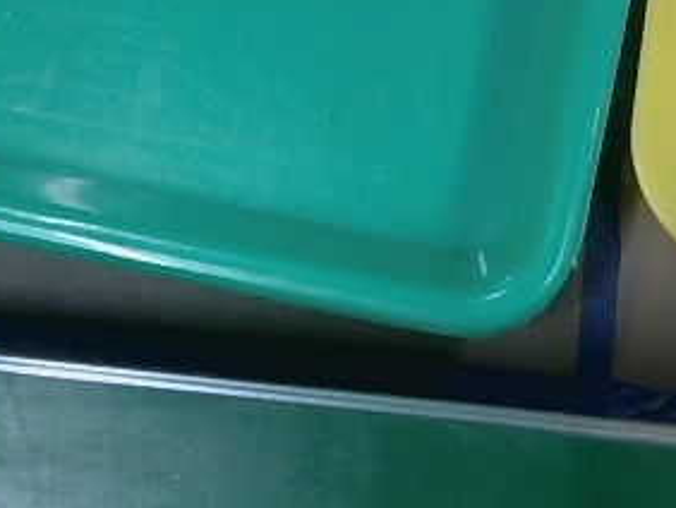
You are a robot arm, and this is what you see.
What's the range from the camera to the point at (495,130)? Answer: 29.6 cm
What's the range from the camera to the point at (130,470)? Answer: 24.7 cm
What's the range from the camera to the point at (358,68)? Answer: 30.3 cm
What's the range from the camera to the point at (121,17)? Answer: 31.3 cm
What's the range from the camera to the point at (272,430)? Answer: 24.2 cm
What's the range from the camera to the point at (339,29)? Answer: 30.4 cm
